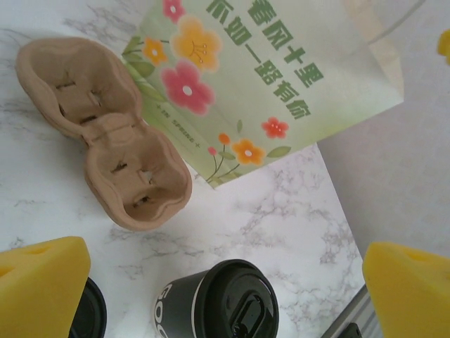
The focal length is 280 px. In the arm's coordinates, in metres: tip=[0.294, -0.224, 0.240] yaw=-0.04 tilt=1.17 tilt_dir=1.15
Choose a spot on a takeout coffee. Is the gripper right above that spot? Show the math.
Takeout coffee: pixel (223, 305)
Where the gripper would land: (60, 291)
Error right in the image ≈ 0.091 m
Error up in the image ≈ -0.010 m
Image right, in the arm's axes = (cos(yaw), sin(yaw)) = (cos(-0.04), sin(-0.04)) = (0.999, -0.040)
Image up, in the arm's axes = (-sin(yaw), cos(yaw)) = (0.040, 0.999)
Move = error right × image right + error up × image up = 0.091 × (0.999, -0.040) + (-0.010) × (0.040, 0.999) = (0.091, -0.014) m
Goal = tip + move = (0.294, -0.224) + (0.091, -0.014) = (0.385, -0.238) m
Length of the move = √(0.091² + (-0.014)²) = 0.092 m
Lined up (within 0.02 m)? 0.092 ≥ 0.02, so no
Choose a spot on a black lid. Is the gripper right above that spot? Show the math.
Black lid: pixel (95, 311)
Where the gripper would land: (60, 291)
Error right in the image ≈ 0.019 m
Error up in the image ≈ -0.016 m
Image right, in the arm's axes = (cos(yaw), sin(yaw)) = (cos(-0.04), sin(-0.04)) = (0.999, -0.040)
Image up, in the arm's axes = (-sin(yaw), cos(yaw)) = (0.040, 0.999)
Move = error right × image right + error up × image up = 0.019 × (0.999, -0.040) + (-0.016) × (0.040, 0.999) = (0.018, -0.017) m
Goal = tip + move = (0.294, -0.224) + (0.018, -0.017) = (0.312, -0.241) m
Length of the move = √(0.018² + (-0.017)²) = 0.025 m
Lined up (within 0.02 m)? 0.025 ≥ 0.02, so no
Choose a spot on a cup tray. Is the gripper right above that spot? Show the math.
Cup tray: pixel (105, 134)
Where the gripper would land: (60, 291)
Error right in the image ≈ -0.010 m (measured parallel to the ground, though from here the point appears right of the landing spot)
Error up in the image ≈ 0.139 m
Image right, in the arm's axes = (cos(yaw), sin(yaw)) = (cos(-0.04), sin(-0.04)) = (0.999, -0.040)
Image up, in the arm's axes = (-sin(yaw), cos(yaw)) = (0.040, 0.999)
Move = error right × image right + error up × image up = -0.010 × (0.999, -0.040) + 0.139 × (0.040, 0.999) = (-0.004, 0.139) m
Goal = tip + move = (0.294, -0.224) + (-0.004, 0.139) = (0.290, -0.085) m
Length of the move = √((-0.004)² + 0.139²) = 0.139 m
Lined up (within 0.02 m)? 0.139 ≥ 0.02, so no
